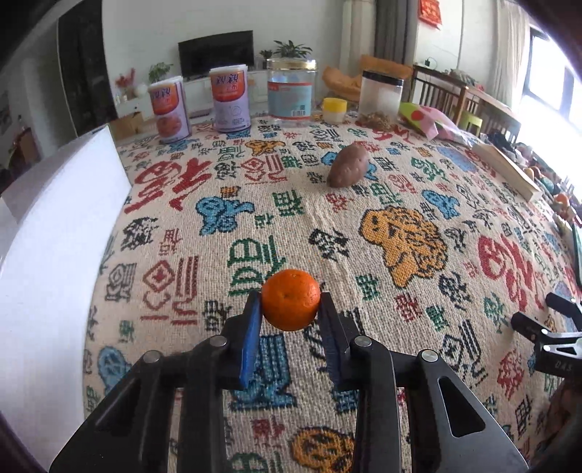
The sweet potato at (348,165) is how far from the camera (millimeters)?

220

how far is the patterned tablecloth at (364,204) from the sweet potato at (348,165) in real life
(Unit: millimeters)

44

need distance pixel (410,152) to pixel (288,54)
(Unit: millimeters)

2591

